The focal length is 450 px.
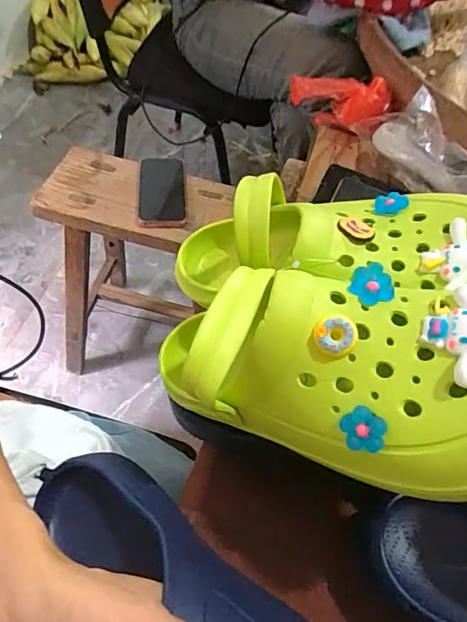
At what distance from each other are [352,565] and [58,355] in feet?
3.174

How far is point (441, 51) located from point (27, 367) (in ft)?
3.798

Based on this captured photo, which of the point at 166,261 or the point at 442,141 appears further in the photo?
the point at 166,261

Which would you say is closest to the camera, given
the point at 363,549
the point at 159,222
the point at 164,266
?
the point at 363,549

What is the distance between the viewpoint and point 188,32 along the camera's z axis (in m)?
1.026

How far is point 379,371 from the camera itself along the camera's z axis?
242 mm

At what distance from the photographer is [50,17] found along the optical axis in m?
2.039

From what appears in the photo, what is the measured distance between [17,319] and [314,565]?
1.095 m

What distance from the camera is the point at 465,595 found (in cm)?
31.5

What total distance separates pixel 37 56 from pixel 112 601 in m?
2.376

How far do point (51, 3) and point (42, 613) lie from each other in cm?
263.1

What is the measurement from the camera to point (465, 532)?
1.073 ft

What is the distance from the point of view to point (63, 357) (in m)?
1.161

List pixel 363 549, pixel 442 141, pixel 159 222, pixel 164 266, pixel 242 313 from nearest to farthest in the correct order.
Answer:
pixel 242 313 < pixel 363 549 < pixel 442 141 < pixel 159 222 < pixel 164 266

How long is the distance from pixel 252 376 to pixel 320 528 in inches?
7.95

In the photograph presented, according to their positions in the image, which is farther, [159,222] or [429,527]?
[159,222]

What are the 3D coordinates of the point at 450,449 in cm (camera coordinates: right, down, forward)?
(10.4, 6.7, 21.5)

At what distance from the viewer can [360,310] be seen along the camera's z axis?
0.255m

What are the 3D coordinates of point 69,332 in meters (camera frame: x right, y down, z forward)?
(-0.369, 0.048, 1.005)

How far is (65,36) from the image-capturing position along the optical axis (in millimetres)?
2018

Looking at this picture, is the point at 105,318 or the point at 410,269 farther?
the point at 105,318

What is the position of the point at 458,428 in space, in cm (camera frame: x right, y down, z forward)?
(10.8, 5.6, 21.4)

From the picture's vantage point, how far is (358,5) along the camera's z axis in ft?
2.416
